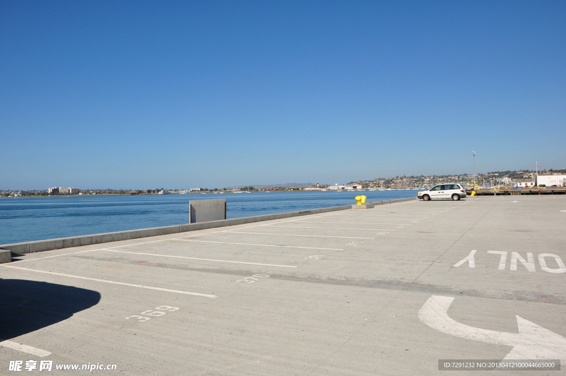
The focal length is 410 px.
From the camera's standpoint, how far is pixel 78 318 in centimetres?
543

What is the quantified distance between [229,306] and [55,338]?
7.27 feet

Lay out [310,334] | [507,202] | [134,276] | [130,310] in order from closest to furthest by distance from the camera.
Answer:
[310,334] < [130,310] < [134,276] < [507,202]

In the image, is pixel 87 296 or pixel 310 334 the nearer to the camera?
pixel 310 334

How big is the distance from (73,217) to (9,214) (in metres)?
19.6

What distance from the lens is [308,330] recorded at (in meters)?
4.95

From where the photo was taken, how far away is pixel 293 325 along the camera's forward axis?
5.14 meters

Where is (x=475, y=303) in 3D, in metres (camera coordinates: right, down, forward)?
(2.82, 1.69, 6.06)

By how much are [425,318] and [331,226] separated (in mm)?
12123

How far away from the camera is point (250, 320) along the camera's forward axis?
5355mm

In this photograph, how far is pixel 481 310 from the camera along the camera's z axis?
5707mm

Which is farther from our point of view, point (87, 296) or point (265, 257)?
point (265, 257)

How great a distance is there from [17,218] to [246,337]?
230 feet

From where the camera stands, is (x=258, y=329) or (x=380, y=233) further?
(x=380, y=233)

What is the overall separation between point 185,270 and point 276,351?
4.66m

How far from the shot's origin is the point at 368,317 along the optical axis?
5469mm

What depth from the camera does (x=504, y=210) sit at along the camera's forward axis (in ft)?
86.3

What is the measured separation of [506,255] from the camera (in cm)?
1009

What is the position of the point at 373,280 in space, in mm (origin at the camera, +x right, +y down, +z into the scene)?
(1660, 1701, 7598)

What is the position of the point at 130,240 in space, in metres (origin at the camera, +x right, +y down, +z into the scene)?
(-5.01, 1.72, 13.61)

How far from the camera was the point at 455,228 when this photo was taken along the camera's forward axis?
53.3 feet

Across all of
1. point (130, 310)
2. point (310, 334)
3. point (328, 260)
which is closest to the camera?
point (310, 334)

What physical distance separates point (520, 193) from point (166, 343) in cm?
7001
